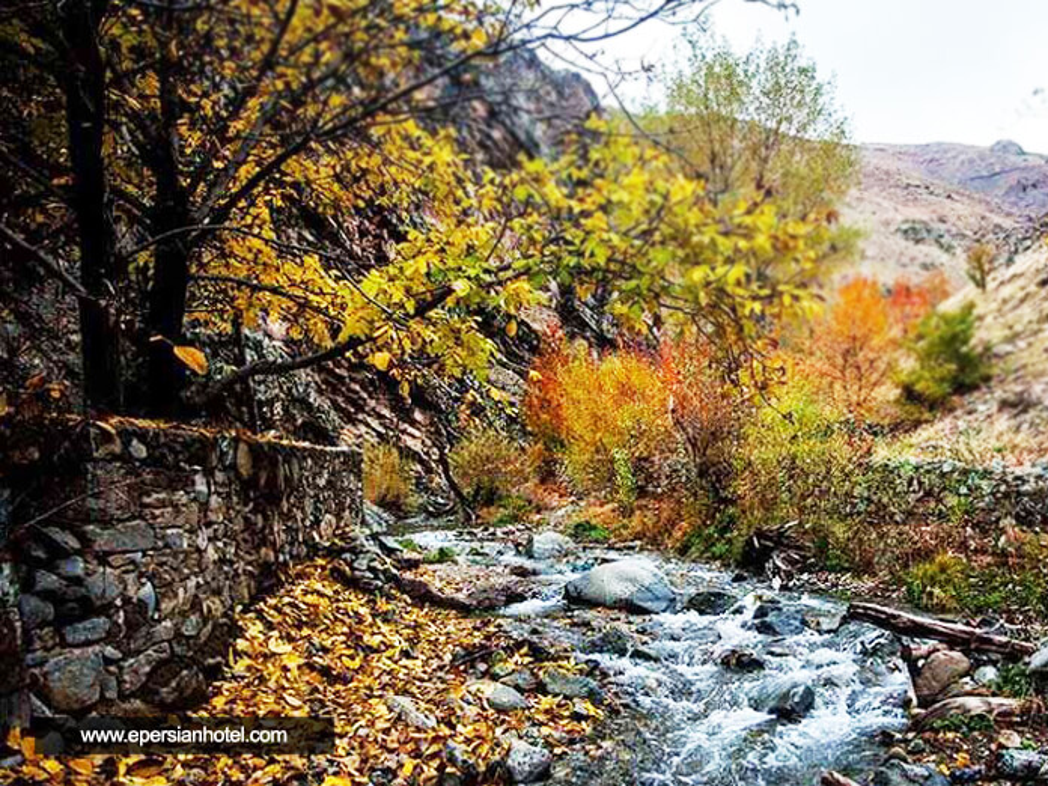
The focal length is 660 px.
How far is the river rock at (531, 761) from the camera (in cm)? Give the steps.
Endpoints: (504, 761), (552, 761)
Actual span ≈ 29.5 cm
Apparent span = 552 - 504 = 48 px
Distance = focal length * actual span / apparent span = 660 * 29.5 / 48 = 405.6 cm
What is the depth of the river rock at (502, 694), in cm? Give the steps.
Endpoints: (478, 686), (526, 706)
Actual span ≈ 38.5 cm
Apparent span = sqrt((526 - 478)^2 + (706 - 686)^2) = 52 px
Distance = focal length * actual span / apparent span = 660 * 38.5 / 52 = 488.7 cm
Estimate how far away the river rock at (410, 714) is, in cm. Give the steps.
Endpoints: (390, 695), (428, 729)
Actual span ≈ 32.9 cm
Apparent span = sqrt((428 - 390)^2 + (729 - 695)^2) = 51 px
Distance = focal length * actual span / apparent span = 660 * 32.9 / 51 = 425.8 cm
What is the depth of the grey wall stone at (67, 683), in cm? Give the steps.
Endpoints: (38, 677), (103, 677)
Actual span ≈ 30.3 cm
Apparent span = 103 - 38 = 65 px
Distance = focal length * actual span / apparent span = 660 * 30.3 / 65 = 307.7 cm
